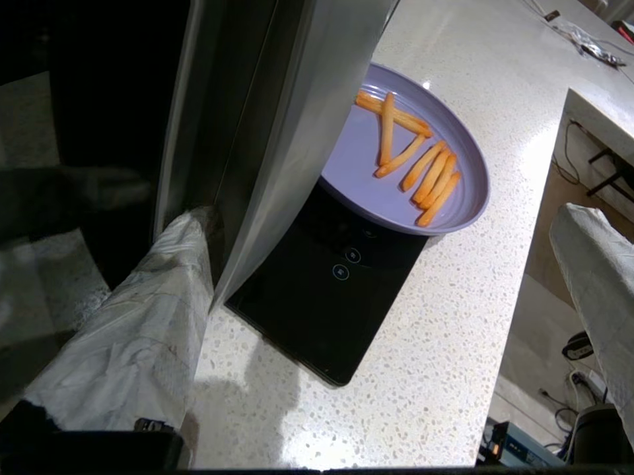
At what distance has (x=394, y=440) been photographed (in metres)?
0.25

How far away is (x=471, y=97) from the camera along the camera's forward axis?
526 millimetres

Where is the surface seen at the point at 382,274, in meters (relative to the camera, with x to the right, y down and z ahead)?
(0.047, 0.027, 0.307)

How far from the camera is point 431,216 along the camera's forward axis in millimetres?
342

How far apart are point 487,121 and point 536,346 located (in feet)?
3.95

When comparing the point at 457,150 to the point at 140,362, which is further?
the point at 457,150

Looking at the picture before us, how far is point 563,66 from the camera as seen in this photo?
2.396 ft

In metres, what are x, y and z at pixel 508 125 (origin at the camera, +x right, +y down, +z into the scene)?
(0.241, -0.141, 0.522)

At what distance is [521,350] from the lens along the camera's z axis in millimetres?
1393

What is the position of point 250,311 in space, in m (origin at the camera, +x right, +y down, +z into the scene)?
(-0.039, 0.044, 0.259)

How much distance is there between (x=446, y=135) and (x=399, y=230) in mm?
156

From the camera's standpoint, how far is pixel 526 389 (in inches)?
51.77

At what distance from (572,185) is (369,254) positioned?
216.0 cm

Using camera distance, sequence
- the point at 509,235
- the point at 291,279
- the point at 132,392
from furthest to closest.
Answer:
the point at 509,235 → the point at 291,279 → the point at 132,392

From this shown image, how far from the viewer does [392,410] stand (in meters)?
0.26

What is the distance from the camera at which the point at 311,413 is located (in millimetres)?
244

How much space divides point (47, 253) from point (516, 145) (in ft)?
1.58

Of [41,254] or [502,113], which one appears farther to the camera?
[502,113]

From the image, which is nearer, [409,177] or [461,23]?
[409,177]

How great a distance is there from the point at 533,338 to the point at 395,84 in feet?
4.37

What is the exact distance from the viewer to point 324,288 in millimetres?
284

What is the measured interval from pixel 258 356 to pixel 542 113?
0.55 m

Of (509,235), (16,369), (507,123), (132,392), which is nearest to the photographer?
(132,392)
